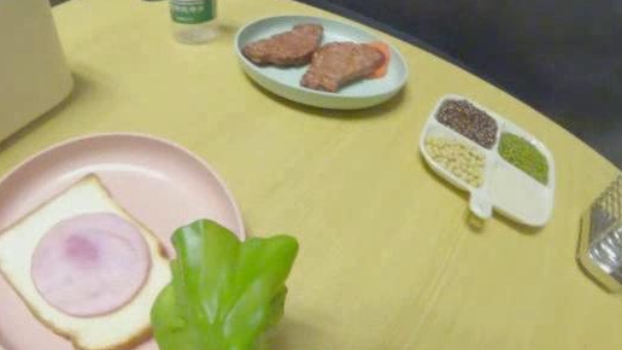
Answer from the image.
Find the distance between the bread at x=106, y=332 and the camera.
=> Approximately 7.6 inches.
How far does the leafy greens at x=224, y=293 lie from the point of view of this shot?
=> The camera is 5.6 inches from the leafy greens at x=224, y=293.
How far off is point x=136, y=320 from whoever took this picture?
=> Roughly 8.0 inches.
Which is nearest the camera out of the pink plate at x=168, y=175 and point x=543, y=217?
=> Should be the pink plate at x=168, y=175.
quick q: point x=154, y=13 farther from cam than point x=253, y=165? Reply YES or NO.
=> YES
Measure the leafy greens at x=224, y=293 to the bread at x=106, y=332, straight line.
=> About 4.5 inches, straight-line.
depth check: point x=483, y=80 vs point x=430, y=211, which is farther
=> Point x=483, y=80 is more distant.
